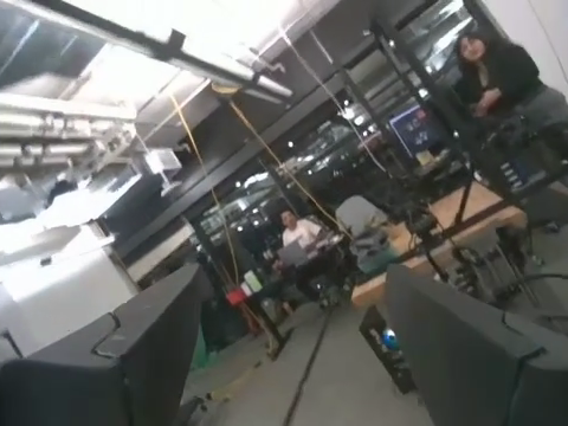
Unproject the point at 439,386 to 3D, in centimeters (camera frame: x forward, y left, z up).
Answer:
(8.2, -3.3, -3.7)

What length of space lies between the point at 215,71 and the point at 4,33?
1.204 meters

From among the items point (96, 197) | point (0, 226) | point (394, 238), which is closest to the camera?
point (394, 238)

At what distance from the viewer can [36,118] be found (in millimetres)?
2828

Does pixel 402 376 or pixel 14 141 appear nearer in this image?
pixel 402 376

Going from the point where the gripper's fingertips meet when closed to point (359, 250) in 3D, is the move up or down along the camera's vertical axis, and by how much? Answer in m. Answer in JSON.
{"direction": "down", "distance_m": 0.162}

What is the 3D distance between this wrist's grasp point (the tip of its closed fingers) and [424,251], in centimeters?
161.0

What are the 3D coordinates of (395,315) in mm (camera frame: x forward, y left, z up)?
(101, -29, -27)

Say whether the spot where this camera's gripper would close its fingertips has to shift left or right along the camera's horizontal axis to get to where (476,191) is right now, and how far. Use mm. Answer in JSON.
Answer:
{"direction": "right", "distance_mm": 955}

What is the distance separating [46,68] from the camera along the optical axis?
182.6 cm

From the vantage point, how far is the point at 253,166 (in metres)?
4.595

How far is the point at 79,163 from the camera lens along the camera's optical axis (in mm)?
3623

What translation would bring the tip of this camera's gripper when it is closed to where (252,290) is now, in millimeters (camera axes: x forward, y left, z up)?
(4099, 352, -834)

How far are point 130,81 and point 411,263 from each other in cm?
285.0

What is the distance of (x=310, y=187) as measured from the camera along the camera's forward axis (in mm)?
4464

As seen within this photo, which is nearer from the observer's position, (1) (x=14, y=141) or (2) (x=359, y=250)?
(2) (x=359, y=250)

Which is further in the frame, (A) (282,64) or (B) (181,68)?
(A) (282,64)

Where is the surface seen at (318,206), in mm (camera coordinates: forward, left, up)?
(4429, -394, 74)

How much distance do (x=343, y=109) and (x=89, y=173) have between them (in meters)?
2.741

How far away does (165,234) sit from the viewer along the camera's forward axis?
16.211 ft

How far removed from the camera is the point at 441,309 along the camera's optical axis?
81 millimetres

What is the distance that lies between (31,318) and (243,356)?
2393mm

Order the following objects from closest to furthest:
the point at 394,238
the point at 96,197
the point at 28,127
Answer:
the point at 394,238
the point at 28,127
the point at 96,197

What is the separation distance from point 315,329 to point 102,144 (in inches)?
114.76

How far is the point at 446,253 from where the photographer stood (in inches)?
59.64

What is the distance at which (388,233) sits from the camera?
1930 millimetres

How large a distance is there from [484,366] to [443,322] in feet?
0.042
